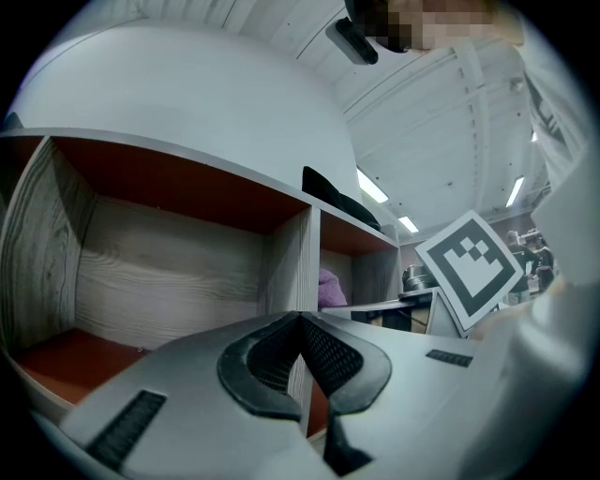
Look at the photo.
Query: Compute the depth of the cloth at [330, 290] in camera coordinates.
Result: The cloth at [330, 290] sits about 16.0 cm away.
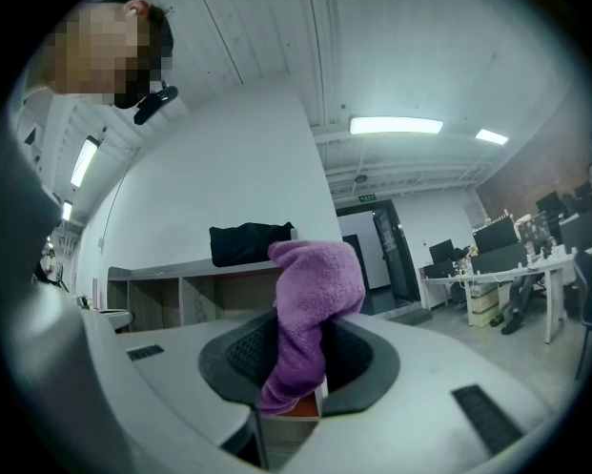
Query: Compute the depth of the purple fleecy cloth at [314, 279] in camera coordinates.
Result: The purple fleecy cloth at [314, 279] sits about 9.1 cm away.
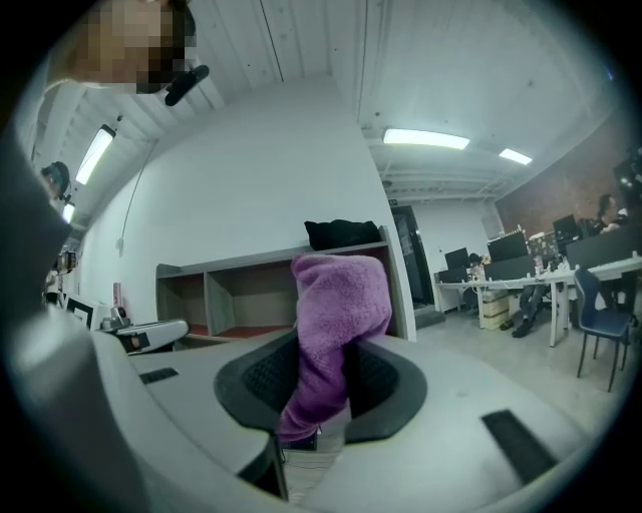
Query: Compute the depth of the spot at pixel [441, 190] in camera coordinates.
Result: The spot at pixel [441, 190] sits about 292.4 cm away.
